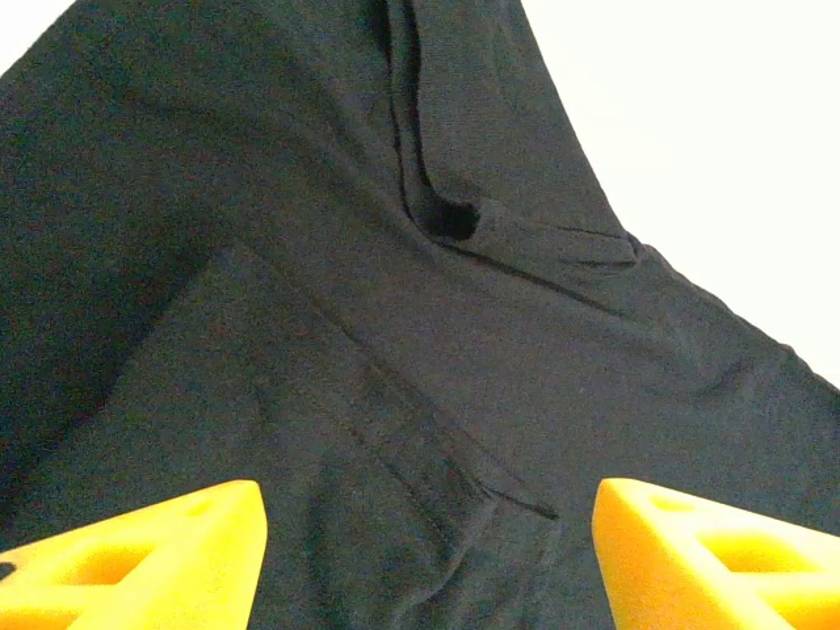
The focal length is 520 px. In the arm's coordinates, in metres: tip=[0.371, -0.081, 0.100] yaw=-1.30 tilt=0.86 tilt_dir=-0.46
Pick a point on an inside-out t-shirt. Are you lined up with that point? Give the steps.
Inside-out t-shirt: pixel (394, 328)
Where the gripper would land, going straight down: (268, 461)
Offset right in the image ≈ 0.045 m
Offset up in the image ≈ 0.043 m
Image right, in the arm's axes = (cos(yaw), sin(yaw)) = (cos(-1.30), sin(-1.30)) = (0.267, -0.964)
Image up, in the arm's axes = (-sin(yaw), cos(yaw)) = (0.964, 0.267)
Move = offset right * image right + offset up * image up = 0.045 * (0.267, -0.964) + 0.043 * (0.964, 0.267) = (0.053, -0.032) m
Target = tip + move = (0.371, -0.081) + (0.053, -0.032) = (0.424, -0.113) m
Distance to move = sqrt(0.053^2 + (-0.032)^2) = 0.062 m
Lined up (within 0.02 m)? 0.062 >= 0.02, so no
